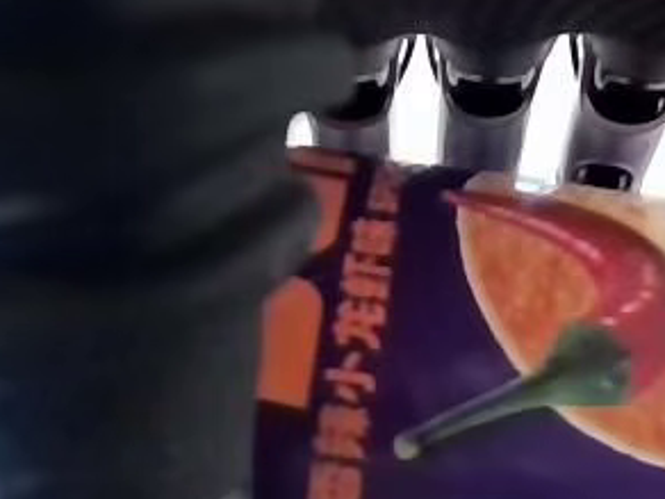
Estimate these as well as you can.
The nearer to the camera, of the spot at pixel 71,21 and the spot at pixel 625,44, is the spot at pixel 71,21.
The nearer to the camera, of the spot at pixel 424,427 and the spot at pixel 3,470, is the spot at pixel 3,470.
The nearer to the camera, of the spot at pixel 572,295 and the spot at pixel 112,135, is the spot at pixel 112,135.
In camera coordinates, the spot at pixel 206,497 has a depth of 6.1 centimetres.
